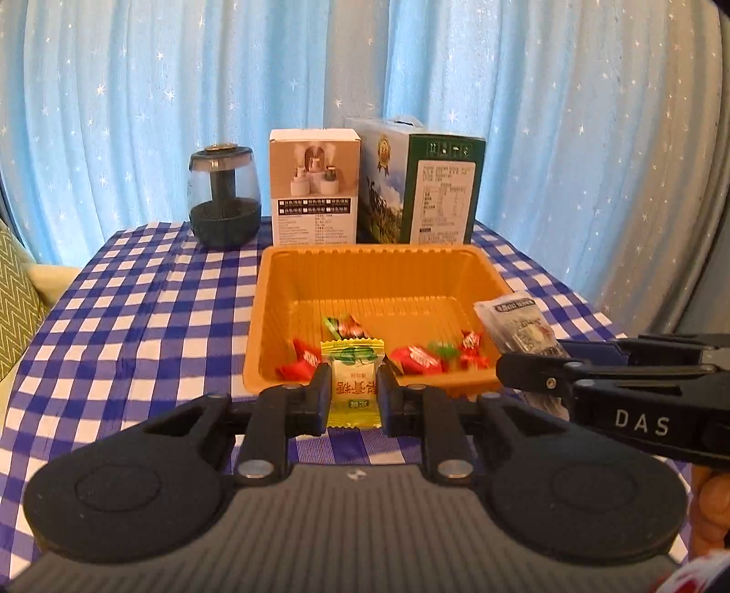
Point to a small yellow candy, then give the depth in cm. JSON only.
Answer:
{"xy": [352, 383], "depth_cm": 15.2}

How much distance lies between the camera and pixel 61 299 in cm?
38.6

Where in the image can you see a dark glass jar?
[224, 203]

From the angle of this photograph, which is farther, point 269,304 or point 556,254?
point 556,254

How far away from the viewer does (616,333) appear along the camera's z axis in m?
0.402

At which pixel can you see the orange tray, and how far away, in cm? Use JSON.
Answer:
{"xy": [379, 274], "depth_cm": 42.3}

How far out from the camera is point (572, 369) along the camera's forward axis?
0.123 metres

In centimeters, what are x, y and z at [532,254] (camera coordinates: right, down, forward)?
(50.8, -9.9, 88.6)

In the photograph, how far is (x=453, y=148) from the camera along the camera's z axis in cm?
42.3

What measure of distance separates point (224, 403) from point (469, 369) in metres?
0.290

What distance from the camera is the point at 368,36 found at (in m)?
0.533

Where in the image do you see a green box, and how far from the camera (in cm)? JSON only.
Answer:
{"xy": [429, 183], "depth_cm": 44.1}

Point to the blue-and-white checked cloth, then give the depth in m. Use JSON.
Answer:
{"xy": [137, 310], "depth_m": 0.386}

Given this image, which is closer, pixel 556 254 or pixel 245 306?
pixel 245 306

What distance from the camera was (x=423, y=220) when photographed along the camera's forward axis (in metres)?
0.470

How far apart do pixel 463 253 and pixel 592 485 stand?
0.402 meters

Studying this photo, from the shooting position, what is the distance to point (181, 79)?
0.624m

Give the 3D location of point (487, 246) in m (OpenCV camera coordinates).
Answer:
(0.245, -0.080, 0.602)

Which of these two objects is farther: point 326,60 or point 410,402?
point 326,60

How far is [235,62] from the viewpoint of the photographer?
23.79 inches

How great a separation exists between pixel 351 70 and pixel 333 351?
0.616 metres

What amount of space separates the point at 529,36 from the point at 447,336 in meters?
0.758

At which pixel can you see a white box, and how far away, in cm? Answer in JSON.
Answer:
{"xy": [314, 185], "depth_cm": 49.0}
